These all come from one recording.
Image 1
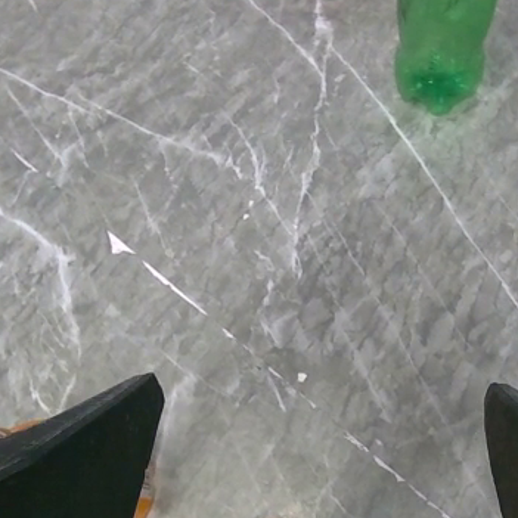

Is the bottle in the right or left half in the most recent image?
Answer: right
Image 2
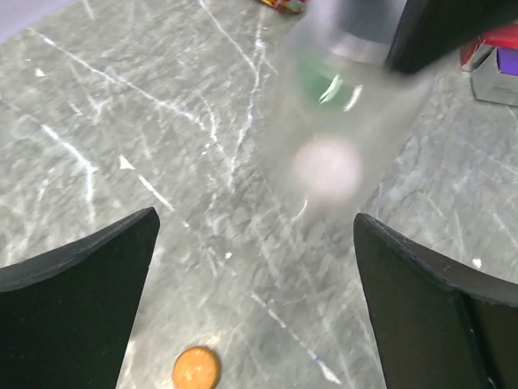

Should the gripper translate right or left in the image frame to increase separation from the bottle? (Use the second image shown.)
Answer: left
